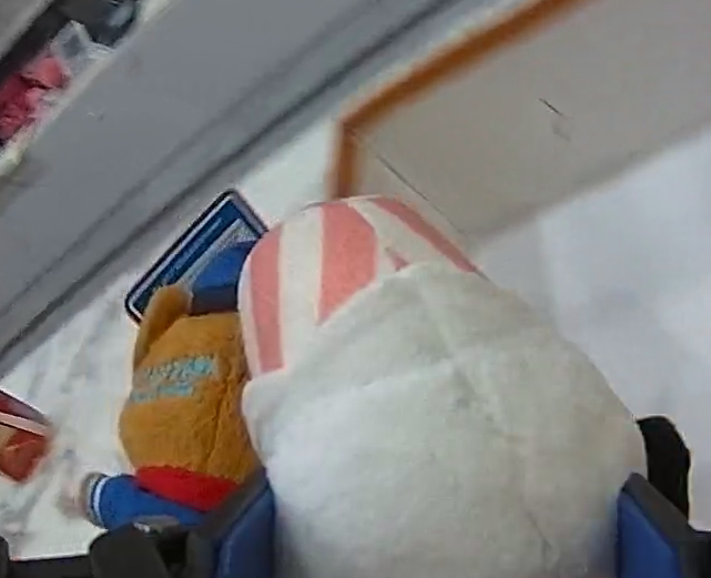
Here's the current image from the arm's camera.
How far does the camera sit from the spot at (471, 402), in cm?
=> About 11.7 cm.
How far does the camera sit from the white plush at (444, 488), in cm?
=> About 11.2 cm.
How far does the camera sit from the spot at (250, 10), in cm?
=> About 164.5 cm.
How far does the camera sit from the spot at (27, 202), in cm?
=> About 192.8 cm.
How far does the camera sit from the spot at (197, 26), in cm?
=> About 166.2 cm.
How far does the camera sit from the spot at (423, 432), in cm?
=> About 11.6 cm.
